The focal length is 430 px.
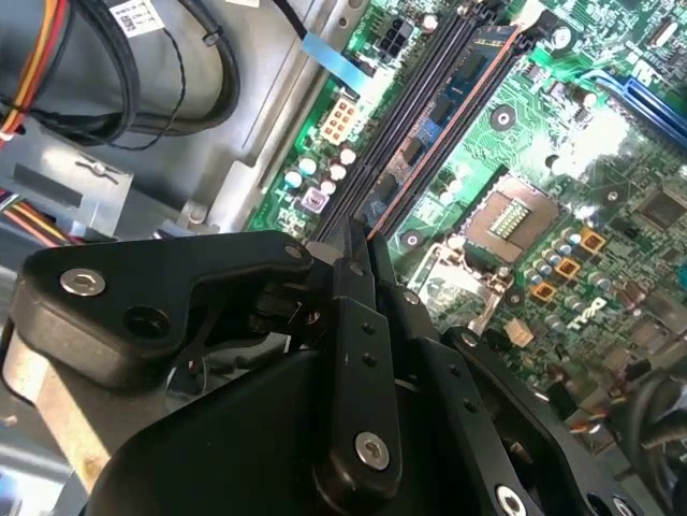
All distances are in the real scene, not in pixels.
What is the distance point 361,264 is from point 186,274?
5.8 cm

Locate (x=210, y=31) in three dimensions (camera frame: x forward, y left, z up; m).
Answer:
(0.185, 0.058, 0.099)

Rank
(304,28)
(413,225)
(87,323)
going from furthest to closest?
1. (413,225)
2. (304,28)
3. (87,323)

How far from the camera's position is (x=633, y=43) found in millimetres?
186

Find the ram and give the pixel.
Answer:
(435, 133)

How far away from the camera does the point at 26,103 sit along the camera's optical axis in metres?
0.15

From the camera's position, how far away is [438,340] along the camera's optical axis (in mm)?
110

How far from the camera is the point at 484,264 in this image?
0.779 feet

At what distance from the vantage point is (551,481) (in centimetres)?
8.3

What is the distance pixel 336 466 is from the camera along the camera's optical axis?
0.191 ft

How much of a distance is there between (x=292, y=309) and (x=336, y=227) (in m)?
0.12

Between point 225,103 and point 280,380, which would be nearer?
point 280,380

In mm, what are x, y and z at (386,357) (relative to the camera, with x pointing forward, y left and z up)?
(86, -9, -20)

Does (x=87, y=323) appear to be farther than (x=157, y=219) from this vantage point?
No

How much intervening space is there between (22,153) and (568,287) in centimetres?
27.7

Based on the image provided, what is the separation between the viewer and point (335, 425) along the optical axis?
0.06 metres

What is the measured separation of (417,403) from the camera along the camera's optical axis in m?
0.09

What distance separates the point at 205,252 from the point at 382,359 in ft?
0.14
